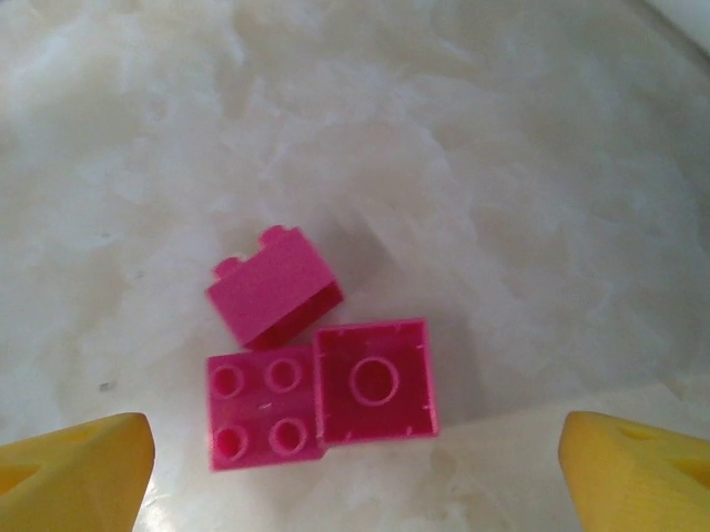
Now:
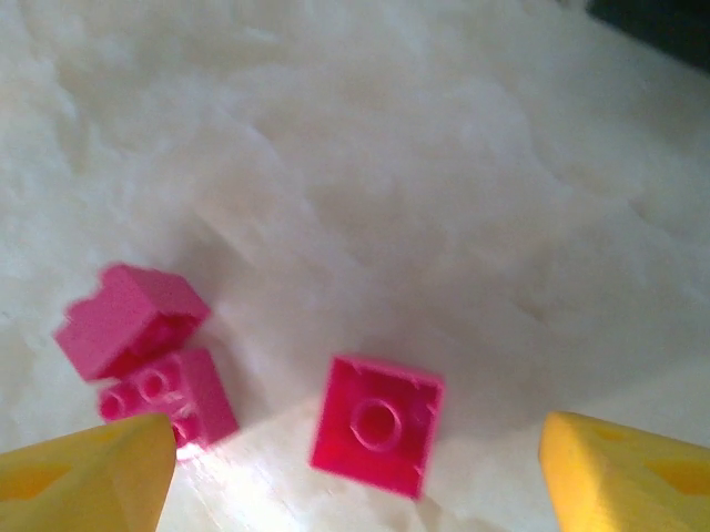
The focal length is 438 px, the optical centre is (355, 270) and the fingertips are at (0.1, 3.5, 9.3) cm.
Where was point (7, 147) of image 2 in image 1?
[158, 69]
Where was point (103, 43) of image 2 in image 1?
[292, 7]
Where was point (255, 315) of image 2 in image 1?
[395, 313]
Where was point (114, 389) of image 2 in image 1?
[235, 361]
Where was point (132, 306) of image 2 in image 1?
[306, 268]
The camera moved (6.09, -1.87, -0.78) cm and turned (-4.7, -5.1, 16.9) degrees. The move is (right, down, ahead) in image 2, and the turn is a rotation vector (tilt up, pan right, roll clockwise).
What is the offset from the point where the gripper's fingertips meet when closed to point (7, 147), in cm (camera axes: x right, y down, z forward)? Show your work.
Match in image 1: (158, 69)
Lens distortion: small
Without the rotation = (158, 69) rotated by (4.7, 5.1, -16.9) degrees = (143, 95)
Shift in x = 143 - 7 = 136 px
Pixels from centre = 143 - 355 = -212 px
Depth = (focal length * move right - pixels from centre * move ahead) / shift = (438 * 6.09 - (-212) * (-0.78)) / 136 = (2667.42 - 165.36) / 136 = 2502.06 / 136 = 18.4 cm
Right of the camera ≈ -14.8 cm
Down from the camera ≈ -5.2 cm
From the fingertips = (right, down, depth) - fingertips = (-14.8, -5.2, 18.4) - (0.1, 3.5, 9.3) = (-14.9, -8.7, 9.1) cm
Would the fingertips close on that exact spot? no
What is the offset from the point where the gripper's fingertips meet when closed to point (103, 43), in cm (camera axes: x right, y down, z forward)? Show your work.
Match in image 1: (292, 7)
Lens distortion: small
Without the rotation = (292, 7) rotated by (4.7, 5.1, -16.9) degrees = (247, -13)
Shift in x = 247 - 103 = 144 px
Pixels from centre = 247 - 355 = -108 px
Depth = (focal length * move right - pixels from centre * move ahead) / shift = (438 * 6.09 - (-108) * (-0.78)) / 144 = (2667.42 - 84.24) / 144 = 2583.18 / 144 = 17.9 cm
Right of the camera ≈ -10.4 cm
Down from the camera ≈ -9.4 cm
From the fingertips = (right, down, depth) - fingertips = (-10.4, -9.4, 17.9) - (0.1, 3.5, 9.3) = (-10.5, -12.9, 8.6) cm
Would the fingertips close on that exact spot? no
